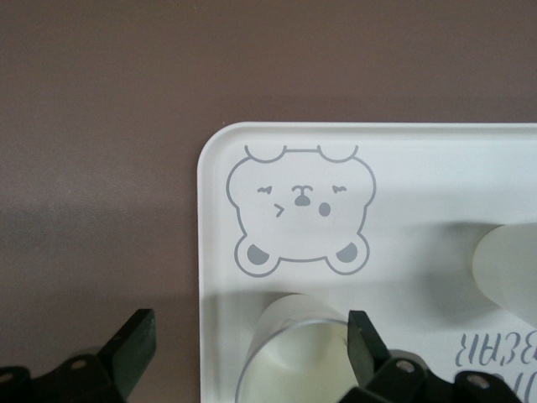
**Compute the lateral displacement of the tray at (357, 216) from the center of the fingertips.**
Right: 7.0cm

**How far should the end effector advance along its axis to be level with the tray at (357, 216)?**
6.8cm

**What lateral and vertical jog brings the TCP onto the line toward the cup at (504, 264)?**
Right: 15.5cm; up: 2.2cm

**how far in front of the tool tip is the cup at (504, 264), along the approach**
3.7cm

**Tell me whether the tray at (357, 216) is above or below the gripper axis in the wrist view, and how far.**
Up: 4.9cm

